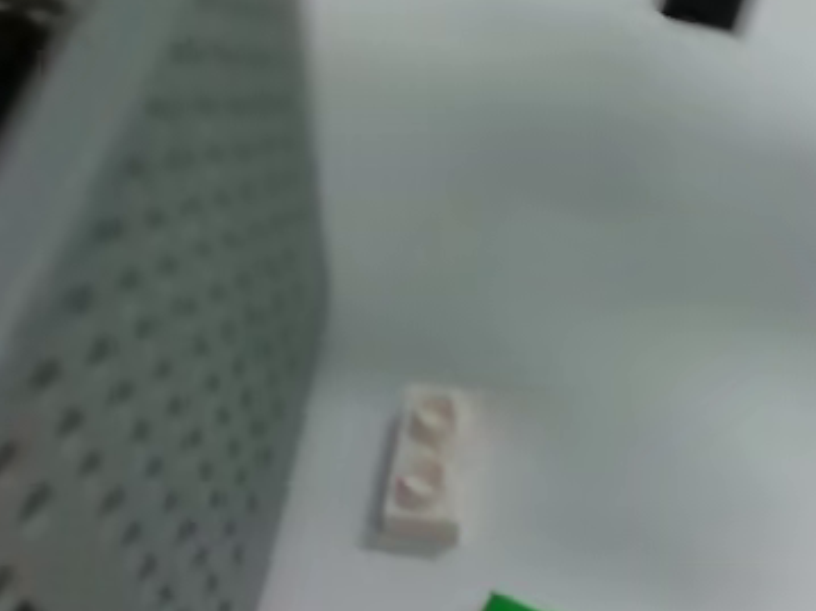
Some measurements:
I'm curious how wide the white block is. approximately 14 millimetres
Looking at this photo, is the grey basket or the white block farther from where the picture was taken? the white block
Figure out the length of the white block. approximately 32 millimetres
